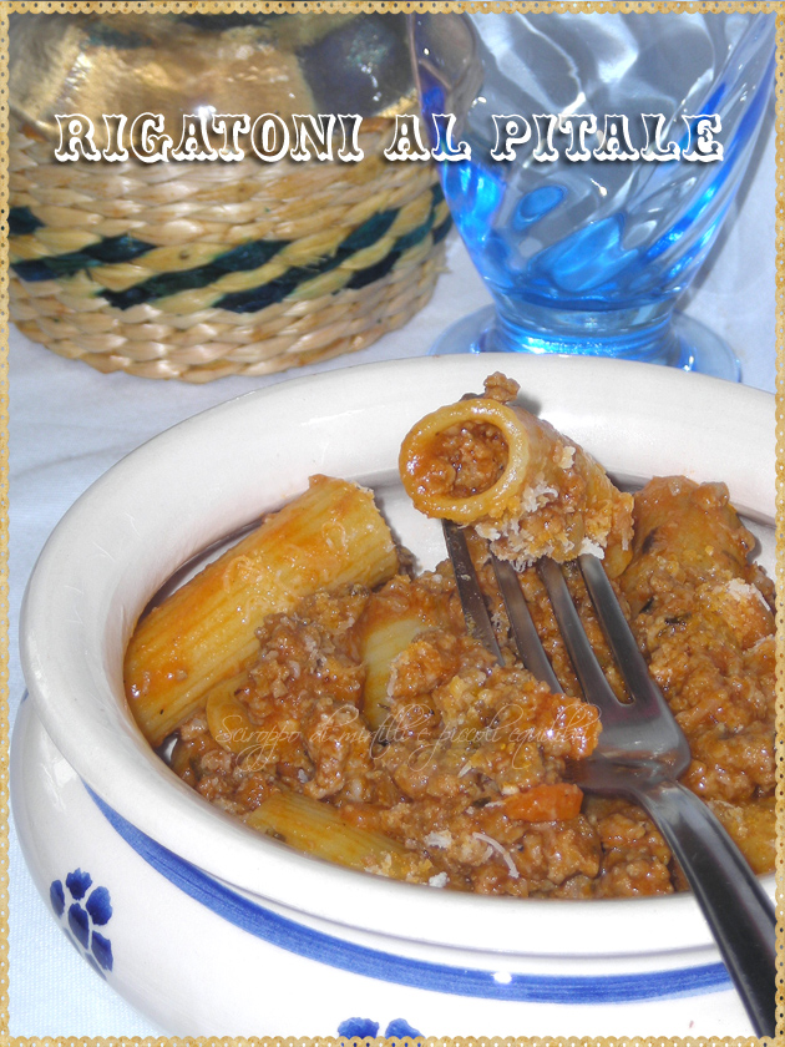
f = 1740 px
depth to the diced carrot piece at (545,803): 0.310 metres.
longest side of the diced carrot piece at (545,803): 0.014 metres.
